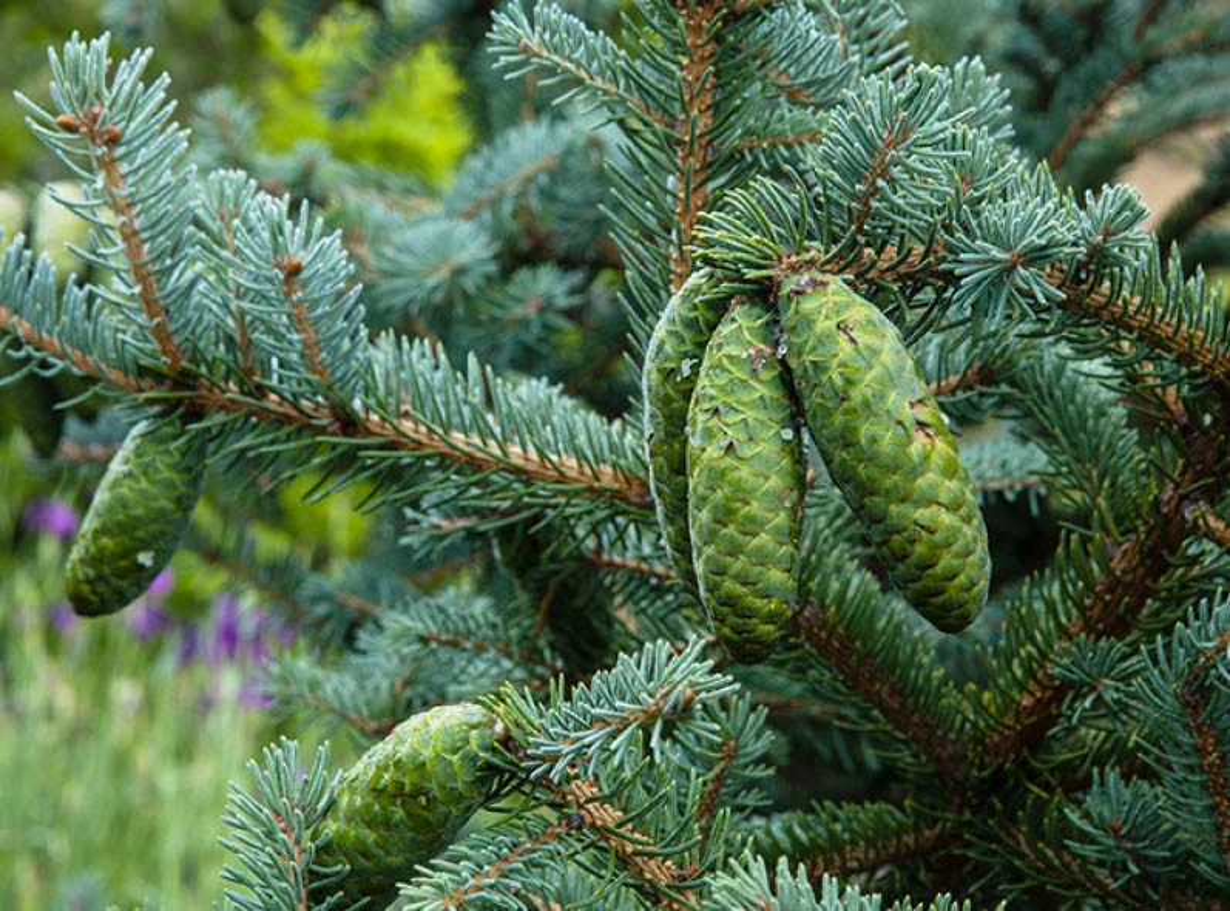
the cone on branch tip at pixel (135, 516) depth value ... 22 in.
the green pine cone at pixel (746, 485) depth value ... 17 in.
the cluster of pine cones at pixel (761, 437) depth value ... 18 in.
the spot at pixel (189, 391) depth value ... 22 in.
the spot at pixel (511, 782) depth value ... 19 in.
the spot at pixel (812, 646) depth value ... 23 in.
